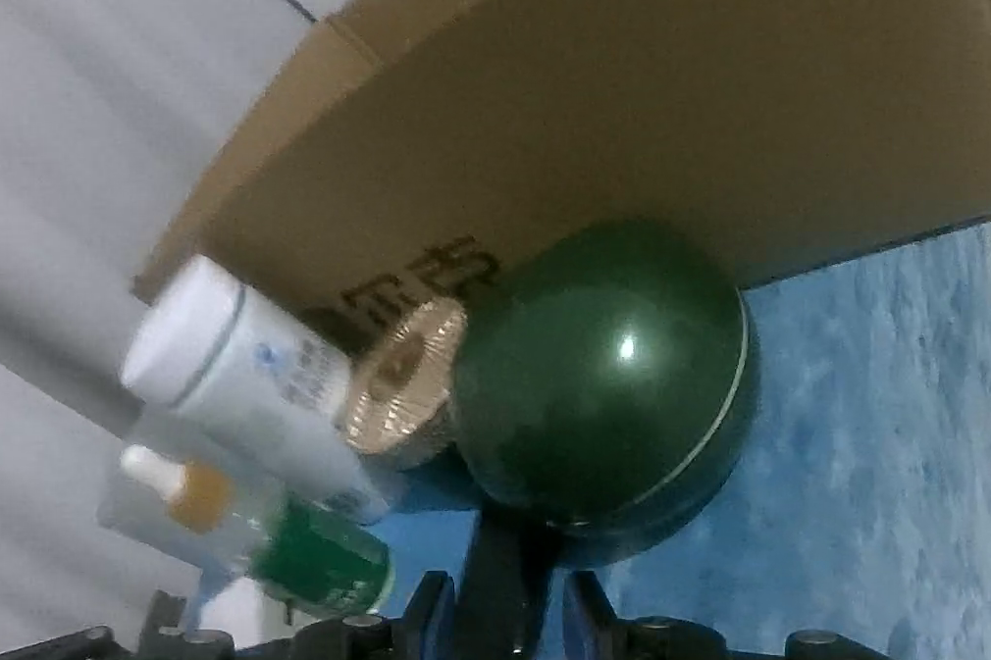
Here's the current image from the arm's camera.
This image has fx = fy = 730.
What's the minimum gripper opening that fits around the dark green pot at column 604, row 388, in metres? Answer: The real-world width of the dark green pot at column 604, row 388 is close to 0.075 metres.
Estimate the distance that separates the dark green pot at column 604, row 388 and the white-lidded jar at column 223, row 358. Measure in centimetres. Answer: The segment joining the dark green pot at column 604, row 388 and the white-lidded jar at column 223, row 358 has a length of 12.4 centimetres.
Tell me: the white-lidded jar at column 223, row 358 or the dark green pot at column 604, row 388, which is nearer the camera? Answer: Of the two, the white-lidded jar at column 223, row 358 and the dark green pot at column 604, row 388, the one nearest the camera is the dark green pot.
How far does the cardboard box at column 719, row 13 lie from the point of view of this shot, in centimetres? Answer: The camera is separated from the cardboard box at column 719, row 13 by 13.5 centimetres.
